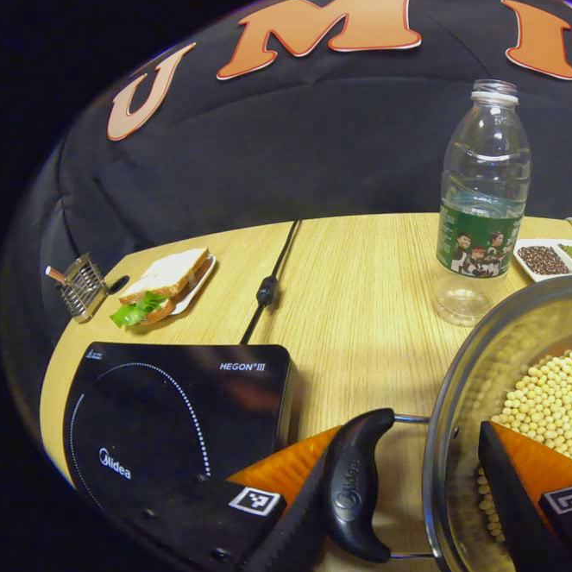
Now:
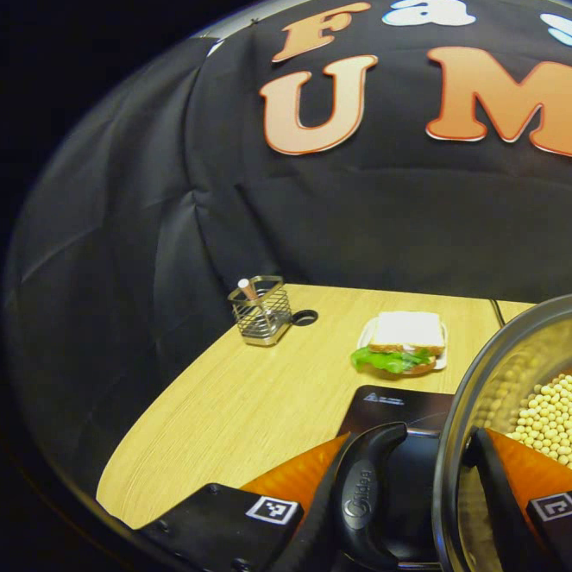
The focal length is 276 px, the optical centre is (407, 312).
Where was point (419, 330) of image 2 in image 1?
[173, 278]
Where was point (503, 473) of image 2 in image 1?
on the gripper
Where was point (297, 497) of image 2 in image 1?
on the gripper
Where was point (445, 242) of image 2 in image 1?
[243, 174]
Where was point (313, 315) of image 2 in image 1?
[127, 280]
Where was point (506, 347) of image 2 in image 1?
moved
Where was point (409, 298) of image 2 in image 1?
[216, 246]
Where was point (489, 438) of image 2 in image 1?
on the gripper
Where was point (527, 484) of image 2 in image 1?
on the gripper
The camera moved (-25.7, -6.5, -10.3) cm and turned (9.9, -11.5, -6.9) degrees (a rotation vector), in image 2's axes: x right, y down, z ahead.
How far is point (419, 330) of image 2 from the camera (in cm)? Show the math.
Match in image 1: (173, 278)
Lens distortion: too large to triangulate
Depth by eye ≈ 42.1 cm
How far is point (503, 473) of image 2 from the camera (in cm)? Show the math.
Match in image 1: it moves with the camera, so can't triangulate
Depth by eye ≈ 8.7 cm
